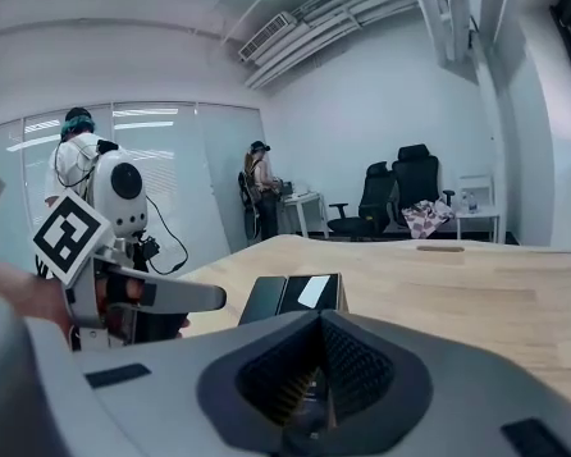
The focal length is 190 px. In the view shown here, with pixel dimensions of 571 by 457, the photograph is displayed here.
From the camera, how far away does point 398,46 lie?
1488mm

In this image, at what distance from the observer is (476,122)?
1.218m

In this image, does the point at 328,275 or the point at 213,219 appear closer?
the point at 328,275

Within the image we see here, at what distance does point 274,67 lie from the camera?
2390 mm

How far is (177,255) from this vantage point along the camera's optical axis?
2.434 metres

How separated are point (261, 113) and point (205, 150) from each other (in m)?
1.314

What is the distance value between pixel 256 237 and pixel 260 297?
8.650ft

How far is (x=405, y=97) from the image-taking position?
167.6 centimetres

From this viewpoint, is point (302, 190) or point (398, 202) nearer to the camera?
point (398, 202)

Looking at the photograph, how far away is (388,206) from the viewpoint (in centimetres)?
186.9

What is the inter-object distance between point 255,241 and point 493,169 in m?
3.120

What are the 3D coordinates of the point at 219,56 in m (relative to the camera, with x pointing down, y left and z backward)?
(-2.749, 1.193, -2.494)

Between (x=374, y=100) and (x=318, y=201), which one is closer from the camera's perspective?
(x=374, y=100)

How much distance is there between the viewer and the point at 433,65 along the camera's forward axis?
1.319 m

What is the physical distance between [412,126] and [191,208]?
9.648ft

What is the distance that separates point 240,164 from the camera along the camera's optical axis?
2968mm

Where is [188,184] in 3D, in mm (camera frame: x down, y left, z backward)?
(-563, 1303, -2491)

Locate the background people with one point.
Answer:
(77, 170)
